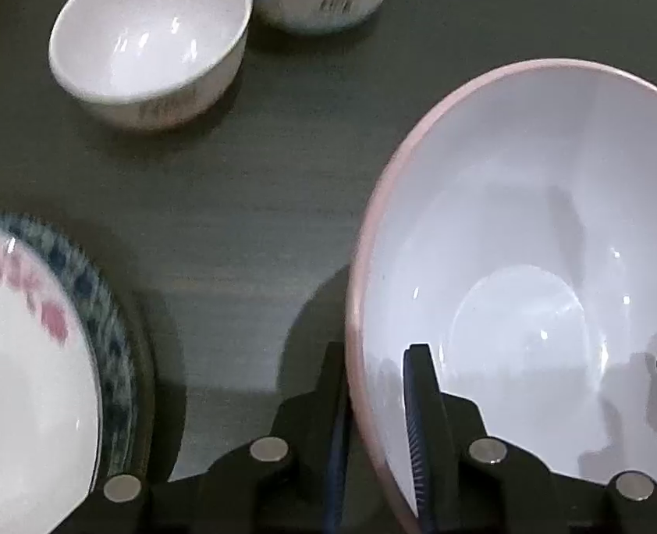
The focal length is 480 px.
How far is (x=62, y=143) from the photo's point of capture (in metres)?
0.258

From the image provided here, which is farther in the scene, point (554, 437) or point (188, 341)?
point (188, 341)

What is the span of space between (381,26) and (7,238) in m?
0.265

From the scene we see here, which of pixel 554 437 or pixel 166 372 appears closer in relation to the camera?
pixel 554 437

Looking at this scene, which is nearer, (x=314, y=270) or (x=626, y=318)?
(x=626, y=318)

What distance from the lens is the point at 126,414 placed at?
0.200 metres

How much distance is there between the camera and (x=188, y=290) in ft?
0.794

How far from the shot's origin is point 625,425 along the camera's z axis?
13.7 cm

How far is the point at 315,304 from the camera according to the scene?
245mm

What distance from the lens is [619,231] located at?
14.2 cm

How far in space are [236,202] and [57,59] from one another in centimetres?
12.7

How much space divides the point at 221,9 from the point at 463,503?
265mm

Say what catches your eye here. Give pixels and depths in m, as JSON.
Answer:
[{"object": "large pink bowl", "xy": [580, 236], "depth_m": 0.147}, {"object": "blue-patterned plate", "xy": [104, 307], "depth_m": 0.212}, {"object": "dark table", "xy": [268, 174], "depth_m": 0.262}]

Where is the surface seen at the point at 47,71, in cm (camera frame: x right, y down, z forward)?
(-19.6, -12.6, 27.1)

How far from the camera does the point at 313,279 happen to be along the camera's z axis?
0.249 metres

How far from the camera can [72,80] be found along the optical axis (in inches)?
8.79

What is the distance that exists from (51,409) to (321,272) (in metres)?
0.155

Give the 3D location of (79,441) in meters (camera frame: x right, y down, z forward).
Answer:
(-0.117, 0.082, 0.195)
